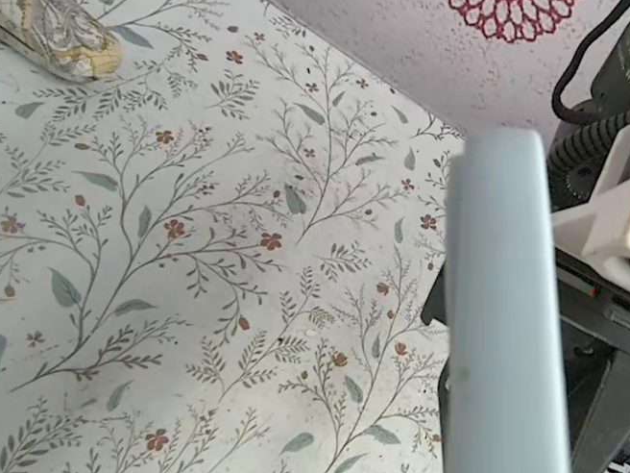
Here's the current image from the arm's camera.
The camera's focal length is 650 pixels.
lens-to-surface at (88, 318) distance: 52 cm
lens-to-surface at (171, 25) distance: 70 cm
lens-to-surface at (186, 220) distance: 58 cm
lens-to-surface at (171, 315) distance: 53 cm
